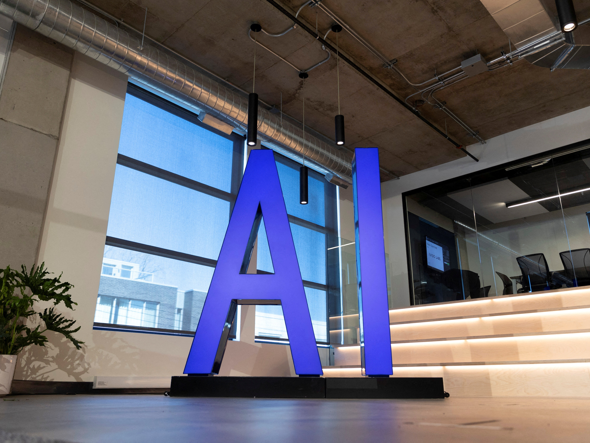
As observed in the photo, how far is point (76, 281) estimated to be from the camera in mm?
4476

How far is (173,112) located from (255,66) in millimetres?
1324

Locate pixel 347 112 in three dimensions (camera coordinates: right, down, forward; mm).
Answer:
(836, -1729, 6739)

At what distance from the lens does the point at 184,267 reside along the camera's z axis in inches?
222

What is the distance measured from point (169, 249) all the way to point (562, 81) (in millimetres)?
6058

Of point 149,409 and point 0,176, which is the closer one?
point 149,409

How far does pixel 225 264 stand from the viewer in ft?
11.5

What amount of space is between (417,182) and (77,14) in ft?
21.4

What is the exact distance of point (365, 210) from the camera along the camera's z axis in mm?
3476

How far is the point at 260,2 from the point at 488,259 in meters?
5.47

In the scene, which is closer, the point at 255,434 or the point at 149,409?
the point at 255,434

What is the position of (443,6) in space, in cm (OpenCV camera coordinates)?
(173, -250, 494)

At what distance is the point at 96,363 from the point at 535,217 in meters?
6.74

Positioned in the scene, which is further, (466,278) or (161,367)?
(466,278)

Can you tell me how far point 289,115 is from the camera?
6.90 m

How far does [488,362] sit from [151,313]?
12.3ft

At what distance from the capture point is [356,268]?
6.35 meters

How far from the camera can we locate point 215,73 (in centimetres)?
601

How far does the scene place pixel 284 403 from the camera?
231 centimetres

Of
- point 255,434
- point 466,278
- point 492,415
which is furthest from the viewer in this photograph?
point 466,278

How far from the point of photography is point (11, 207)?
13.4ft

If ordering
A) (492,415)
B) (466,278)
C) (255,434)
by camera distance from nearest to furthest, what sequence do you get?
(255,434) < (492,415) < (466,278)

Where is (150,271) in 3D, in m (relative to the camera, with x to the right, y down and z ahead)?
(-1.78, 0.62, 5.27)
